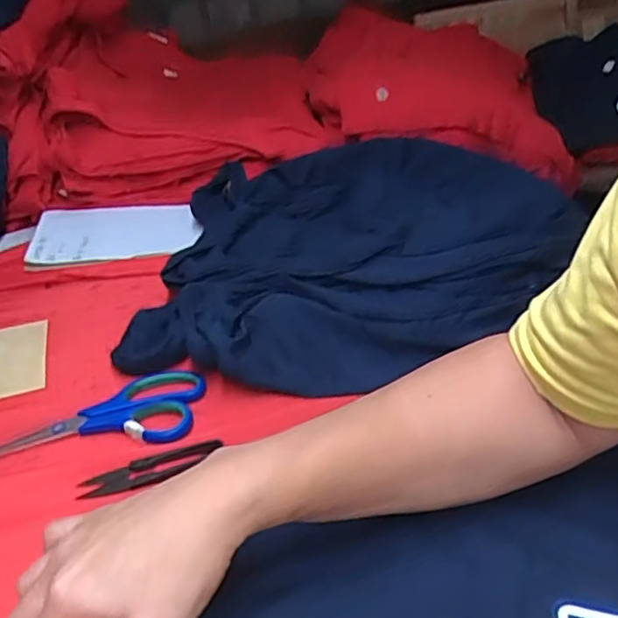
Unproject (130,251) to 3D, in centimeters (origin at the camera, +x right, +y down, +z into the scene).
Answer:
(-19.4, -6.2, 70.9)

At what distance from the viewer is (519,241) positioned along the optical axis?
0.586m

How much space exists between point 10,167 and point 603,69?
950 mm

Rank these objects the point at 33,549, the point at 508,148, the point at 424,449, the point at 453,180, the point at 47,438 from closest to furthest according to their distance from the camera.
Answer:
the point at 424,449, the point at 33,549, the point at 47,438, the point at 453,180, the point at 508,148

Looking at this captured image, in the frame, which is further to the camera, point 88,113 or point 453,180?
point 88,113

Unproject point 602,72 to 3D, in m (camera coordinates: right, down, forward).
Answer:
(0.497, -0.400, 1.103)

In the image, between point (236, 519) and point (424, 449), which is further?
point (424, 449)

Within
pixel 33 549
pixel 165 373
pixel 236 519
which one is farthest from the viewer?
pixel 165 373

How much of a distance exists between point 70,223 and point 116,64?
1.345 feet

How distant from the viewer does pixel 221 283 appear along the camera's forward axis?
1.823 feet

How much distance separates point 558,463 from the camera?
37.2 centimetres

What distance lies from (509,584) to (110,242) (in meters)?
0.542

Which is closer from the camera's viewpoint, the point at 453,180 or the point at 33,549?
the point at 33,549

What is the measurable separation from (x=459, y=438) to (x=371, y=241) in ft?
0.923

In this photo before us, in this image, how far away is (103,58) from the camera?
1.042 m

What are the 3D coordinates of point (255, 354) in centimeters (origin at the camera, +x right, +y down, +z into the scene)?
(-4.2, 3.6, 50.5)

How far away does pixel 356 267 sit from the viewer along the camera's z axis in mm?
571

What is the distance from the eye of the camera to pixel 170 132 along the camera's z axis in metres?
0.817

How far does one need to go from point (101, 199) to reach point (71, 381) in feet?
1.054

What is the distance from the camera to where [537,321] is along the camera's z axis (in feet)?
1.154

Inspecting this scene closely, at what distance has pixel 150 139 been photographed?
0.804m

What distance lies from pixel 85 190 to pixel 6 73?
0.499 ft

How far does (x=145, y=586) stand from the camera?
0.288m
